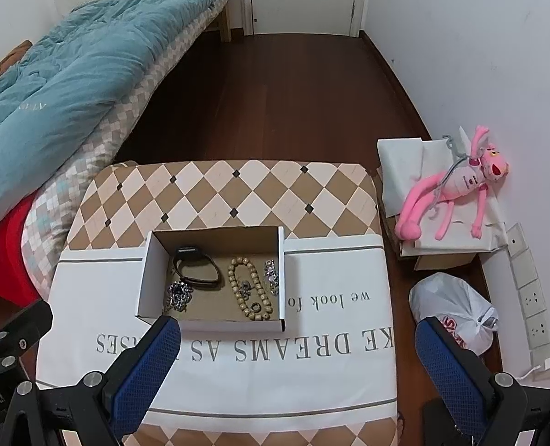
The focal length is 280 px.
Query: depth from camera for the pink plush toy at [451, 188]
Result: 28.3 inches
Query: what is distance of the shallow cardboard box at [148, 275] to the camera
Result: 13.3 inches
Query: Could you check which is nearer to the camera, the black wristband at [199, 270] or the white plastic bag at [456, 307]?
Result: the black wristband
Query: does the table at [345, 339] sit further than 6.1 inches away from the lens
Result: yes
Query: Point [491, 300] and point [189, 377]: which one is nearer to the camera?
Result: point [189, 377]
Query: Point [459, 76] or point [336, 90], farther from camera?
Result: point [336, 90]
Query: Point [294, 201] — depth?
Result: 18.0 inches
